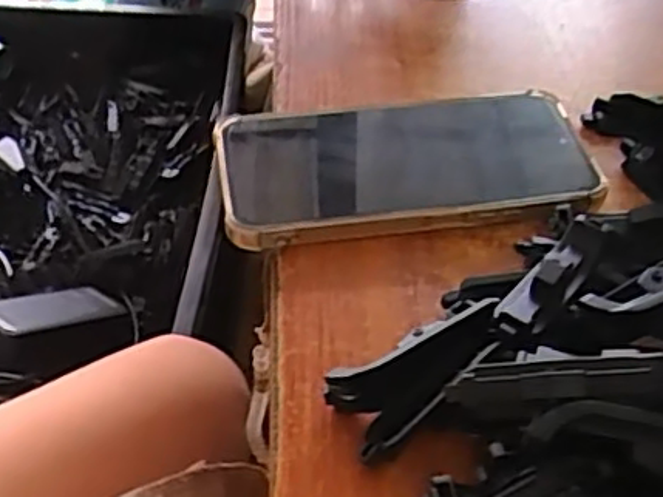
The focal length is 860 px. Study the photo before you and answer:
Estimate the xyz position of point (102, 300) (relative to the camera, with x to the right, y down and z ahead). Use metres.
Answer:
(-0.199, 0.045, 0.751)

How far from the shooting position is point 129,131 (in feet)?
3.18

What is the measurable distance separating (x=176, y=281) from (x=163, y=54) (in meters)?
0.37

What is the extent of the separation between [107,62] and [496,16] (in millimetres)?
655

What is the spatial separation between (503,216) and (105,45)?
31.26 inches

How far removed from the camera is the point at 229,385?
0.46 meters

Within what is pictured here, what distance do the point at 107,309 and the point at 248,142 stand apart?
39.0 centimetres

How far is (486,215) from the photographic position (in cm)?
37.4

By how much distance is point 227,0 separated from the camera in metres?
1.16

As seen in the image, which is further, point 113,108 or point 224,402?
point 113,108

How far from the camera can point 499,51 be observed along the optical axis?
0.49 meters

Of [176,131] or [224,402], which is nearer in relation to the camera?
[224,402]

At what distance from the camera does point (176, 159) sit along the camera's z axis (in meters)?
0.92

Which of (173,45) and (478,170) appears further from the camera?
(173,45)

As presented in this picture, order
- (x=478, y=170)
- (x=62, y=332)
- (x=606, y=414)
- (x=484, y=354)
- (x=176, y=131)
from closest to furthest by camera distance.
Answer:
(x=606, y=414), (x=484, y=354), (x=478, y=170), (x=62, y=332), (x=176, y=131)

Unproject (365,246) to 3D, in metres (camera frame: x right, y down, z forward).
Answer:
(0.014, -0.001, 0.368)

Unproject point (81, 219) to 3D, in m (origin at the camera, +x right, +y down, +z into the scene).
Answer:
(-0.252, -0.029, 0.868)

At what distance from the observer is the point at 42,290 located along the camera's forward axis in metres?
0.74

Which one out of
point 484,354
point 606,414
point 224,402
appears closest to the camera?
point 606,414

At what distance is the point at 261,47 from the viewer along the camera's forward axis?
1.51 m

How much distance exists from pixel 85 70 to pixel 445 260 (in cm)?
78.8

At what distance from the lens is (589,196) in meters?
0.38

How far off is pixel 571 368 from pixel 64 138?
818 millimetres
